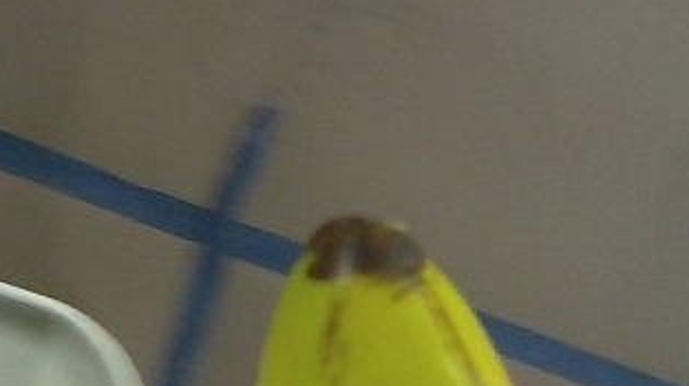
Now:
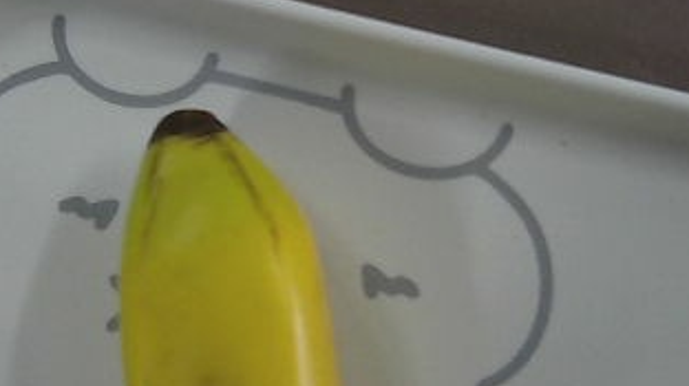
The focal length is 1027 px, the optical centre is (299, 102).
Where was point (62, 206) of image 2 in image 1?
out of view
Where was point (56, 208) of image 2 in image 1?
out of view
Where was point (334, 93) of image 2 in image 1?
out of view
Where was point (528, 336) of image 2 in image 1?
out of view
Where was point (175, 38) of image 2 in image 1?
out of view
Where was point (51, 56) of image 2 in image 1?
out of view
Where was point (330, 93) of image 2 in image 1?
out of view
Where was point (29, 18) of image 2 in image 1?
out of view
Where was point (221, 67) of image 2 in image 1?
out of view
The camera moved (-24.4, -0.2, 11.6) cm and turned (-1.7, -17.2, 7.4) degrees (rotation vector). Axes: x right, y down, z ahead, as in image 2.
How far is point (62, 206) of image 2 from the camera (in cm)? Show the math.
In image 1: out of view, so can't triangulate
Depth: about 18.8 cm
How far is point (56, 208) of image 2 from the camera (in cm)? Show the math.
In image 1: out of view, so can't triangulate
Depth: about 18.8 cm
